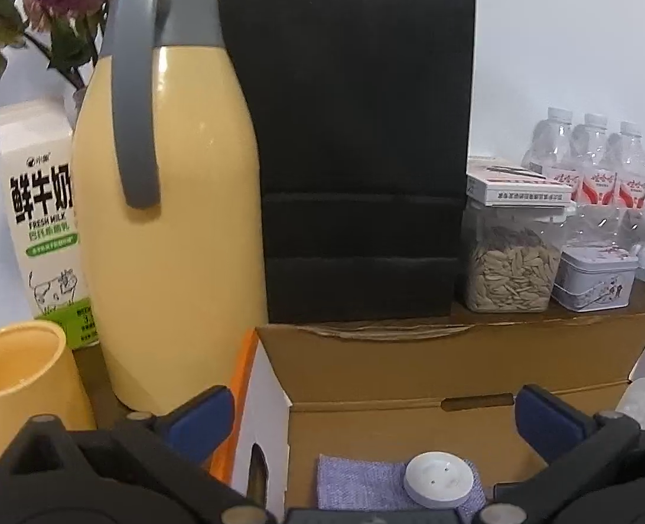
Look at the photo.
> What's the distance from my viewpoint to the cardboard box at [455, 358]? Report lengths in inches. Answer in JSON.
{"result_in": 11.6}
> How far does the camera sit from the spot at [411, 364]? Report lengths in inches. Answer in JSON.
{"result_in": 11.6}
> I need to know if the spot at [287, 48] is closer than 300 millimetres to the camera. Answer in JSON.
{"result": false}
